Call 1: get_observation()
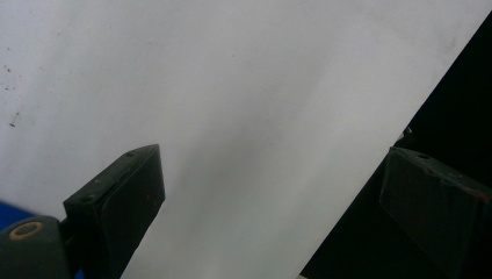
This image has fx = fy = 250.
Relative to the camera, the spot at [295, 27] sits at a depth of one hundred seventy-seven millimetres.
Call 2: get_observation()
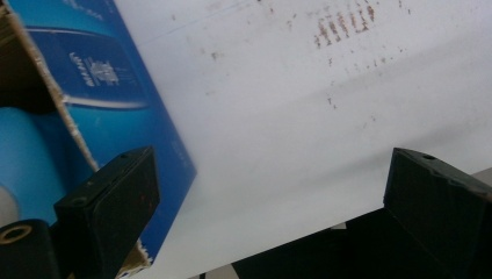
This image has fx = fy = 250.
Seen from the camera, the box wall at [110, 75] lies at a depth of two hundred twelve millimetres.
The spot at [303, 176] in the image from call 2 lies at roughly three hundred fifty millimetres from the camera.
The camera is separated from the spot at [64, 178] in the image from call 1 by one hundred seventy-four millimetres.
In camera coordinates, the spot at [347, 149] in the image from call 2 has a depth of three hundred forty-five millimetres.
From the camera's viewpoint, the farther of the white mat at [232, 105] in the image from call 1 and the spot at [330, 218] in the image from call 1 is the spot at [330, 218] in the image from call 1.
